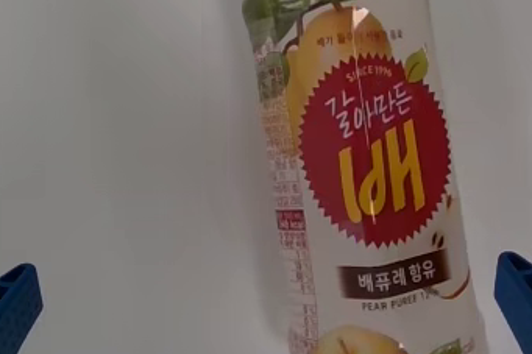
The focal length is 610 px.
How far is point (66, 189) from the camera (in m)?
0.24
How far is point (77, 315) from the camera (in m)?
0.24
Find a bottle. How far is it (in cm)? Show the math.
Location: (337, 11)
Opposite edges: (263, 122), (440, 94)
Size in the image = sqrt((440 - 263)**2 + (122 - 94)**2) = 179 px
True size ~ 5.8 cm
Distance from the camera = focal length * true size / size in the image = 610 * 5.8 / 179 = 19.8 cm
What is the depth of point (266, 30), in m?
0.20
